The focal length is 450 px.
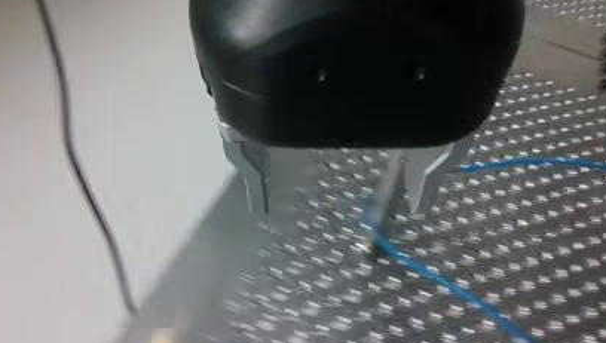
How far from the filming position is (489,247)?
1.031ft

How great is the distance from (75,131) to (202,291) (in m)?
0.169

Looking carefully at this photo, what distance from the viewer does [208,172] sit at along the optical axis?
1.097 feet

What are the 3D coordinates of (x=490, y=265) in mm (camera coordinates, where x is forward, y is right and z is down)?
(306, 128, 64)

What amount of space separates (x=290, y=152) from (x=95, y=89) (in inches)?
6.74

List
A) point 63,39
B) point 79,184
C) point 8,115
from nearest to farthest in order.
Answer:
point 79,184, point 8,115, point 63,39

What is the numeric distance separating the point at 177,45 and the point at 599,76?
1.343ft

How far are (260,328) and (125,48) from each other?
28.6cm

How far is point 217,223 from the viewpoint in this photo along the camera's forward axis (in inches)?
12.15

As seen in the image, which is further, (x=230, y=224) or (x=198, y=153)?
(x=198, y=153)

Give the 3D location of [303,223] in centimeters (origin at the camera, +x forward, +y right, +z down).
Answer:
(31.4, 0.1, 3.6)

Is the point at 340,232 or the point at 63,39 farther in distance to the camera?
the point at 63,39

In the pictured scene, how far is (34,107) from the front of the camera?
36.0 cm

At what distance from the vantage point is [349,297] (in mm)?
283

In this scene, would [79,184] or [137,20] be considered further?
[137,20]

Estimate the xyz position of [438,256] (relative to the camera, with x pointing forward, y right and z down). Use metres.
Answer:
(0.306, 0.093, 0.058)

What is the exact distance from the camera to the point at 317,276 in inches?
11.42

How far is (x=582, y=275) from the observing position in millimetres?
306

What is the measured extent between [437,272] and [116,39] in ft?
1.124

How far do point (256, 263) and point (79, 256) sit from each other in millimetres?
112

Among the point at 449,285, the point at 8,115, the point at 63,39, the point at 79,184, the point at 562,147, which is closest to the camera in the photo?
the point at 449,285

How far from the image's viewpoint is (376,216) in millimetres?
276

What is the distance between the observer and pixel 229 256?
294 mm
